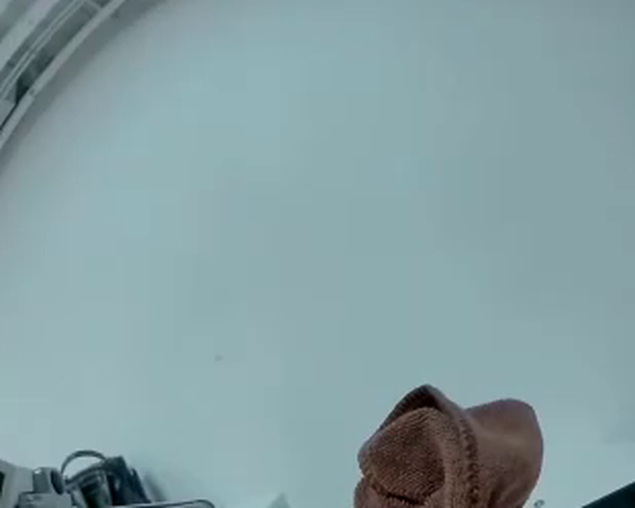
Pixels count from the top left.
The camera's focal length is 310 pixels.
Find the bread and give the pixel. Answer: not in view
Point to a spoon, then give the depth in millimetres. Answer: not in view
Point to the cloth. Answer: (448, 486)
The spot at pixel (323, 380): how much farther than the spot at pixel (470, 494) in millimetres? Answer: 597 millimeters
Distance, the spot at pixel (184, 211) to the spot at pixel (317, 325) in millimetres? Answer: 469 millimeters
